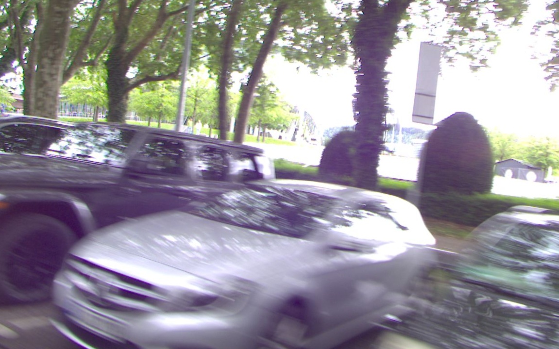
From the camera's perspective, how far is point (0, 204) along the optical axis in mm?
4217

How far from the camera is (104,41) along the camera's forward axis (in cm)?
3088

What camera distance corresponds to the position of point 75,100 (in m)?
58.3

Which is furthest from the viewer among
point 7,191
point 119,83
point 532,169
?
point 532,169

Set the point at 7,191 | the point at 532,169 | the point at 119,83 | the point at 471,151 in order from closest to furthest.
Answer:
1. the point at 7,191
2. the point at 471,151
3. the point at 119,83
4. the point at 532,169

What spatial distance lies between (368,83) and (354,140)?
1.79m

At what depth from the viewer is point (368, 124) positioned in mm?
14962

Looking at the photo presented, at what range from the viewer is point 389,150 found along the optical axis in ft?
48.6

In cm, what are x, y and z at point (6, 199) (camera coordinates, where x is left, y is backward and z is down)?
(231, -427, 20)

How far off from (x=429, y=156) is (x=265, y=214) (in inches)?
457

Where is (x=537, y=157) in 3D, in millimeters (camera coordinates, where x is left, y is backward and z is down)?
(-33195, -59201, -2156)

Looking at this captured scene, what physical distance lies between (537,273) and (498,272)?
12.5 inches

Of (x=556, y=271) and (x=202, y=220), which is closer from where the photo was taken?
(x=556, y=271)

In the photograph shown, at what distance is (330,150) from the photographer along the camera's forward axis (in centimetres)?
1799

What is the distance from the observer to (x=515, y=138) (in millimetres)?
64043

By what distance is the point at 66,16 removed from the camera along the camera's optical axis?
523 inches

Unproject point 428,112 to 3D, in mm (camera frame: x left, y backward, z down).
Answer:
(-2346, -7357, -936)

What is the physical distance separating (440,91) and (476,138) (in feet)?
28.2

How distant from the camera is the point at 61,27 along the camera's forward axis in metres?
13.2

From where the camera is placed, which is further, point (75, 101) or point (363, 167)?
point (75, 101)

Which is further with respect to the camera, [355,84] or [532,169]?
[532,169]

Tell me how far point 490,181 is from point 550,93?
4.67m

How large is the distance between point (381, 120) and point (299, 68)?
10913mm
